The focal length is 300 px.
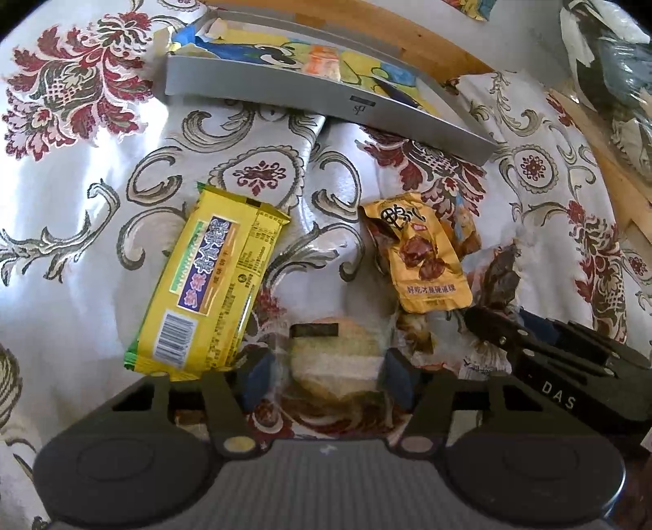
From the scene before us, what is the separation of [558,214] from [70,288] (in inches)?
17.28

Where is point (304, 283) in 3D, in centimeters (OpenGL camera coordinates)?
(-1.5, 0.0, -18.7)

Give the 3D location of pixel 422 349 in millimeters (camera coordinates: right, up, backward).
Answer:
(60, -43, -185)

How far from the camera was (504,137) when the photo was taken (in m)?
0.335

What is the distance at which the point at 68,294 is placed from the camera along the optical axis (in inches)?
4.47

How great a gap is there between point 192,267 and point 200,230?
0.021m

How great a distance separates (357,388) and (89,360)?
131 millimetres

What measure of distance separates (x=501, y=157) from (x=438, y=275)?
0.743 ft

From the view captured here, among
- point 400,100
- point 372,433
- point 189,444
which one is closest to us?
point 189,444

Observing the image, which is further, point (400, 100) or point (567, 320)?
point (400, 100)

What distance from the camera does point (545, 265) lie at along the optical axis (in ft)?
0.880

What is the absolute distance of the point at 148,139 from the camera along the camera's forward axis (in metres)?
0.183

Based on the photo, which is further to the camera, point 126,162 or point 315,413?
point 126,162

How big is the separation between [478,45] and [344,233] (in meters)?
0.598

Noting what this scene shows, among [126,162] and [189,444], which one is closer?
[189,444]

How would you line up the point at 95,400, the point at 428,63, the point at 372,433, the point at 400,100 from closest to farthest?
the point at 95,400, the point at 372,433, the point at 400,100, the point at 428,63

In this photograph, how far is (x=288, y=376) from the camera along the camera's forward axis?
0.141 m

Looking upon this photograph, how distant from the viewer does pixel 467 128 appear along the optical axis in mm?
331

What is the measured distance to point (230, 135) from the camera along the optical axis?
21.9cm

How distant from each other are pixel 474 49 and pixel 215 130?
577 millimetres

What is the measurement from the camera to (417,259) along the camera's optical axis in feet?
0.659

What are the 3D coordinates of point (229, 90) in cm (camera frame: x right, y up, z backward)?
(-7.9, 15.5, -19.7)

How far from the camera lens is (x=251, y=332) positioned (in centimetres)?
15.8
